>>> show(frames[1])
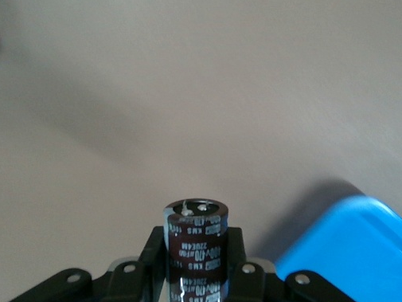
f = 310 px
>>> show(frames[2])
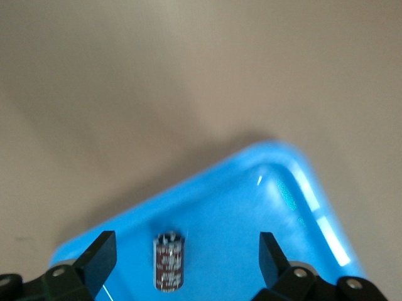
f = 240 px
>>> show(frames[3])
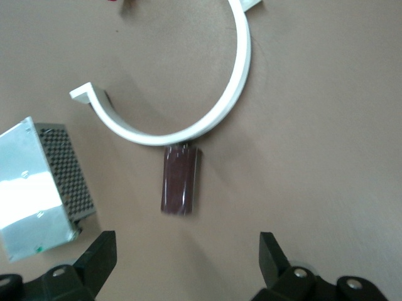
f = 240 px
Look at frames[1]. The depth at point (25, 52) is 268 millimetres.
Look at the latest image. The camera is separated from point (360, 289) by 92 millimetres.
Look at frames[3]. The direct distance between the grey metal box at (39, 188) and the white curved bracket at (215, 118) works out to 190 millimetres.
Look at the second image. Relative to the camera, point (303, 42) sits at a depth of 222 millimetres.
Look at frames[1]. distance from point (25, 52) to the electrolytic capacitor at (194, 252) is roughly 238 millimetres
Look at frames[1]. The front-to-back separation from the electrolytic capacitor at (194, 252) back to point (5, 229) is 178 millimetres.
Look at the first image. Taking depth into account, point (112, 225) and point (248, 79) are 192 millimetres apart.
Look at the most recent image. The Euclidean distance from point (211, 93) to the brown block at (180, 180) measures 84 millimetres.
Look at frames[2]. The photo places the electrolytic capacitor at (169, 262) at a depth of 220 millimetres.
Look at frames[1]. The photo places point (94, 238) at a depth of 314 millimetres.
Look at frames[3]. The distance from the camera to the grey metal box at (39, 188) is 243 millimetres.
